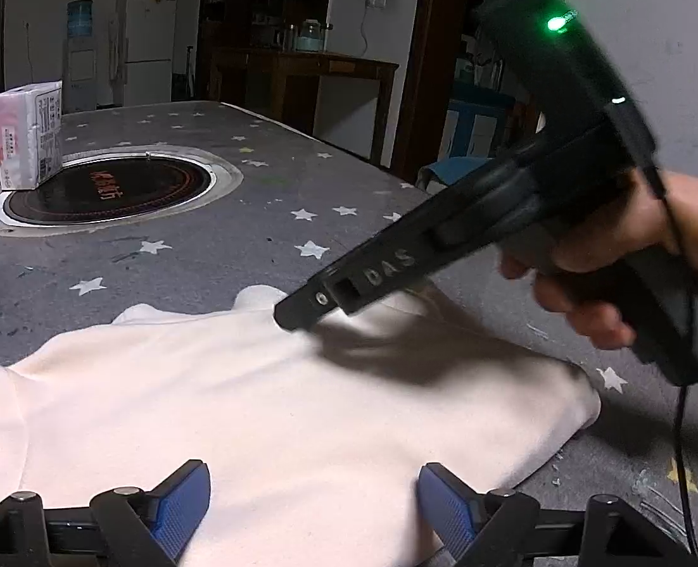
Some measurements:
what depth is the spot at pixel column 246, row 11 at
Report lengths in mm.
3862 millimeters
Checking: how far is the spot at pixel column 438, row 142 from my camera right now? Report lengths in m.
2.748 meters
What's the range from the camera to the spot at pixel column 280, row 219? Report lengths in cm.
41.1 centimeters
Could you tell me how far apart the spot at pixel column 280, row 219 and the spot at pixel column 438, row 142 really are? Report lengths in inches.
100.2 inches
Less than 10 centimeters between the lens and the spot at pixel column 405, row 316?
no
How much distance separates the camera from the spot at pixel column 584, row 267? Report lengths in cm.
16.5 centimeters
